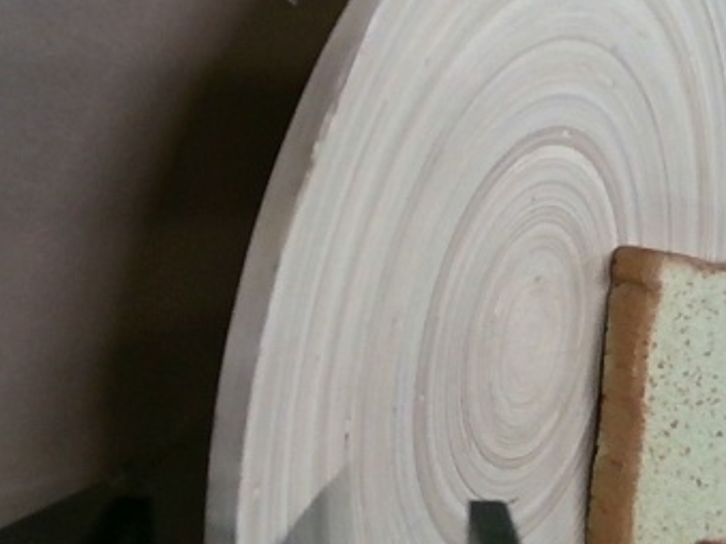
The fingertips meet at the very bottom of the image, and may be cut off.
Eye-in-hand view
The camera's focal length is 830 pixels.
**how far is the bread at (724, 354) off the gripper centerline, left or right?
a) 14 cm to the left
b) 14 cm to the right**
b

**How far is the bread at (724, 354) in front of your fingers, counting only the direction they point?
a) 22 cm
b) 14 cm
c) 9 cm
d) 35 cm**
b

